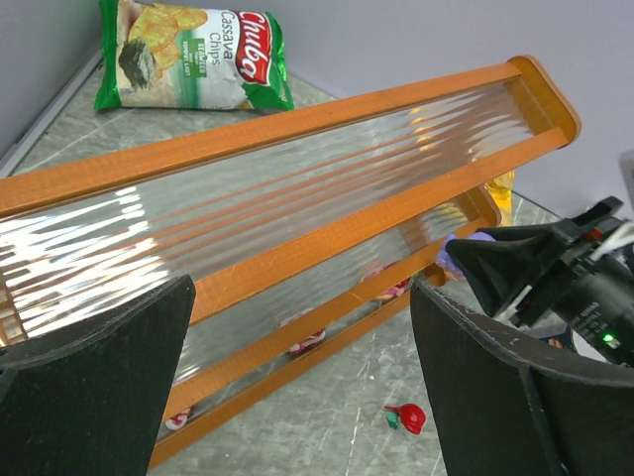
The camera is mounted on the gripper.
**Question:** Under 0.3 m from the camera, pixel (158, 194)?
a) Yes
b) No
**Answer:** a)

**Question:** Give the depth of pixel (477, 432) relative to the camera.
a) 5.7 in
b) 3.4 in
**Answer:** b)

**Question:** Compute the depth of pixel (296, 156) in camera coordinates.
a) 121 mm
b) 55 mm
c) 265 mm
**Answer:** c)

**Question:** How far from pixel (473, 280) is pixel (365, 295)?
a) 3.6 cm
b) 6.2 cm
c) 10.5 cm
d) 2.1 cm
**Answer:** c)

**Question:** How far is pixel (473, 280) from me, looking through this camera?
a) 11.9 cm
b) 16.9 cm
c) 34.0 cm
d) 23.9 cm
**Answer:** c)

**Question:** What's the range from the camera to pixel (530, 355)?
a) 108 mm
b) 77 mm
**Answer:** b)

